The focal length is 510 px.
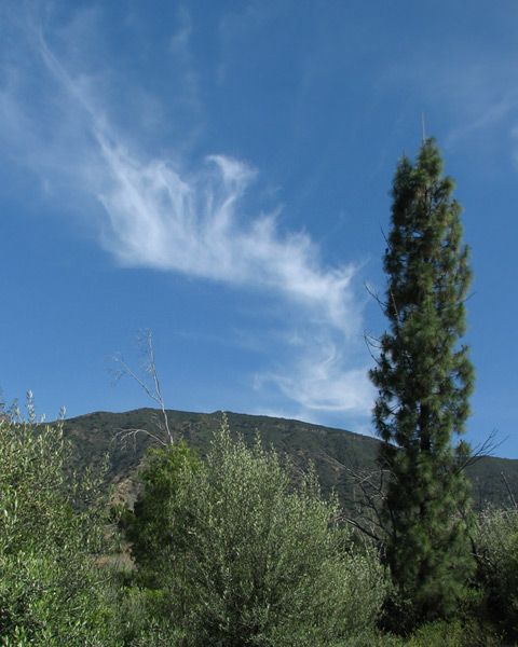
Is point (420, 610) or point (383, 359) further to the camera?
point (383, 359)

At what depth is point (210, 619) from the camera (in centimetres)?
955

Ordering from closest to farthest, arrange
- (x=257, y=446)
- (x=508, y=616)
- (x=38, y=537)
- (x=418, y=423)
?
(x=38, y=537) < (x=257, y=446) < (x=508, y=616) < (x=418, y=423)

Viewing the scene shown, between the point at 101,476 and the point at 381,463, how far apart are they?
514 inches

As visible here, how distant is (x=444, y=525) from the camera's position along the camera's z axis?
17.5m

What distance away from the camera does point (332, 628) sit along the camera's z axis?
10.1 metres

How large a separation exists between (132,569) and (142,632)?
23.0 metres

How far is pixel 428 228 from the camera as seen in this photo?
2038 cm

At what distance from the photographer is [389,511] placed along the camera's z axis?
61.1 ft

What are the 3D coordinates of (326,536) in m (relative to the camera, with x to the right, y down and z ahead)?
(1.48, 4.68, 11.10)

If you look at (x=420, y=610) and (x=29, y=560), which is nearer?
(x=29, y=560)

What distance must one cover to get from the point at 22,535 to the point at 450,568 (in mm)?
14727

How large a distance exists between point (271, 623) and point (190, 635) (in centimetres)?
175

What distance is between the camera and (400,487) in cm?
1827

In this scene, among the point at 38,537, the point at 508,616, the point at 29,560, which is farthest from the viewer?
the point at 508,616

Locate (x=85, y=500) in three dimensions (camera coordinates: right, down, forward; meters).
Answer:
(-3.02, 3.10, 8.84)

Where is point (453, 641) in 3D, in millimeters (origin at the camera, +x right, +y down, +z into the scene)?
(5494, 8965, 14273)

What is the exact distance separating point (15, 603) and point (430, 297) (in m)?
17.0

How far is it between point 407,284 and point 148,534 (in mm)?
14469

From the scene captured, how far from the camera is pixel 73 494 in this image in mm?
8883

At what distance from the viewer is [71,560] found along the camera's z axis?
7652 millimetres

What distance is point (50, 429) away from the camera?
357 inches

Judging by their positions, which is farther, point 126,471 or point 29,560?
point 126,471
